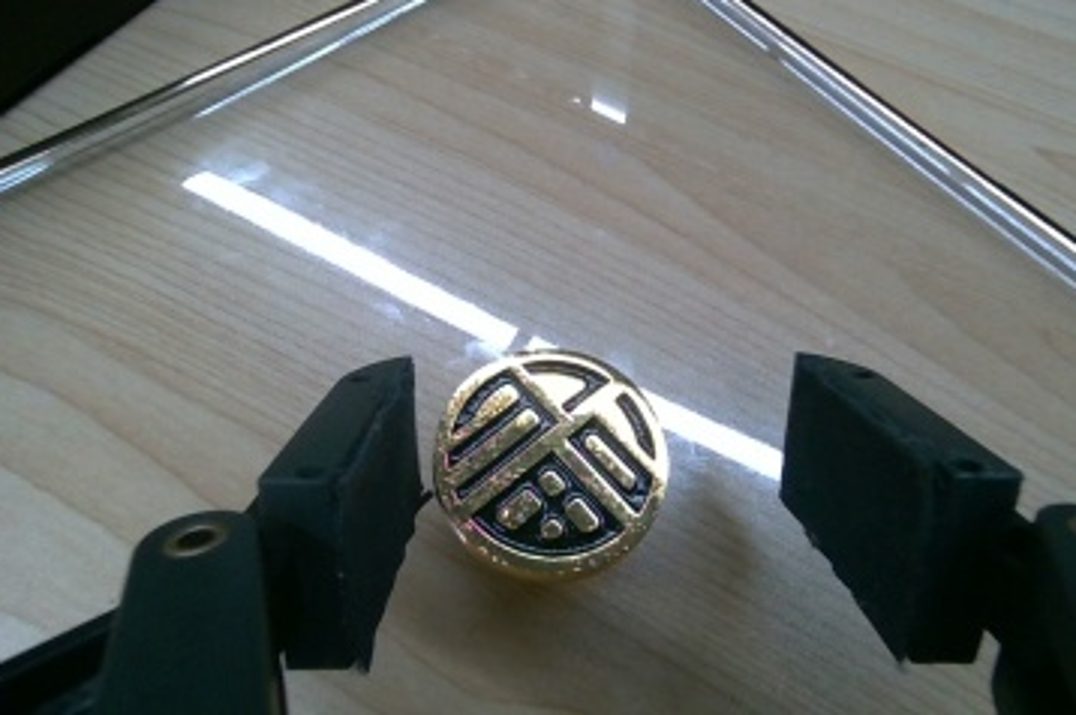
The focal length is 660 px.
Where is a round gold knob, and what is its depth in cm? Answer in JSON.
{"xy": [548, 467], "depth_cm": 9.8}
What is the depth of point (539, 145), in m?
0.154
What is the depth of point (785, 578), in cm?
11.4
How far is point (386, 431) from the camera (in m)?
0.078
